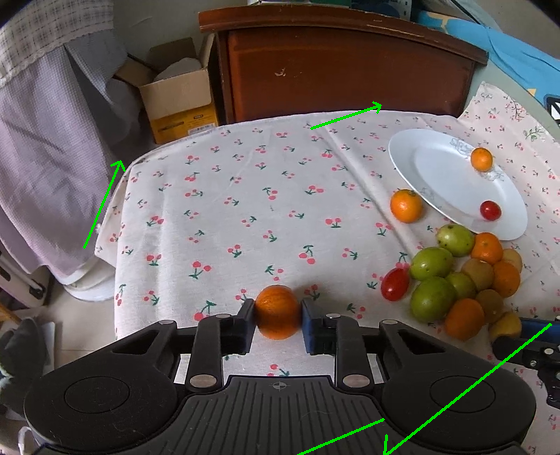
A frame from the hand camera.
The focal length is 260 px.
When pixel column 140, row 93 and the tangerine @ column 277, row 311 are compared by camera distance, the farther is pixel column 140, row 93.
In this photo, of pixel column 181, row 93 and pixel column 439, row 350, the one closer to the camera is pixel column 439, row 350.
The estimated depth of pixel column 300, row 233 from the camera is 8.4in.
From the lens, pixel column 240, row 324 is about 4.2in away.
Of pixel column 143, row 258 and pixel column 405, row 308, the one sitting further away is pixel column 143, row 258.
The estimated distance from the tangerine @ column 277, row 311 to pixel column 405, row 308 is 3.9in.
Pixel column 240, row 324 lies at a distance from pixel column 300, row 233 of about 4.7in.
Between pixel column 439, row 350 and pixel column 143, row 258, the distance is 8.2in.
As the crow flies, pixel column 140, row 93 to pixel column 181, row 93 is 3.2in.
